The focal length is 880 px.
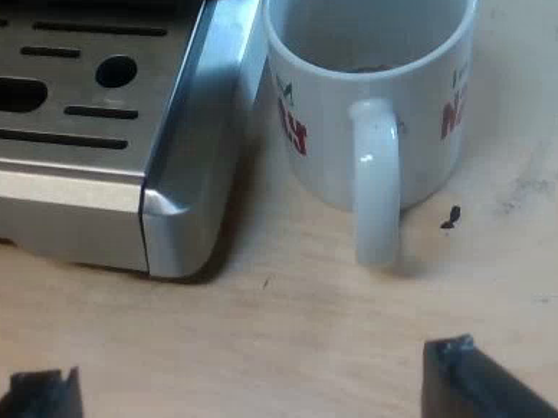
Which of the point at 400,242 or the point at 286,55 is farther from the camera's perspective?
the point at 400,242

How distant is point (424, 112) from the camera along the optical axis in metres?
0.341

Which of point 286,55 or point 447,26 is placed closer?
point 286,55

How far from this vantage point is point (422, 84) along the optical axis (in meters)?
0.326

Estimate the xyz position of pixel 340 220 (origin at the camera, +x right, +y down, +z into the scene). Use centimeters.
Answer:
(2.7, 0.5, 39.4)

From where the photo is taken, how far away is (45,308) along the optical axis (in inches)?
15.16

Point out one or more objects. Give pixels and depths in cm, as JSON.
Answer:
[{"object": "mug", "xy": [371, 76], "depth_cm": 31.7}]

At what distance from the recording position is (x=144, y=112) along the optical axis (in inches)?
14.49

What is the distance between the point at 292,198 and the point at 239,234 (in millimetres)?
30

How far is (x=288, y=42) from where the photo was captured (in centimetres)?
36.6

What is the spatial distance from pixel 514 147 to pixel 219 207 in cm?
13.8

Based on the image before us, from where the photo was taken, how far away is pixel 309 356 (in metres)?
0.360

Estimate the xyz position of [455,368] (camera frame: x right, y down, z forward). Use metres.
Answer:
(0.021, 0.019, 0.107)

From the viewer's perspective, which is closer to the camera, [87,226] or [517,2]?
[87,226]

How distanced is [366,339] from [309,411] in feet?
0.125

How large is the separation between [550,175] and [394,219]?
0.337 ft

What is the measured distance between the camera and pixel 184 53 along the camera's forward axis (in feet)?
1.260

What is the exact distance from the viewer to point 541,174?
1.302ft
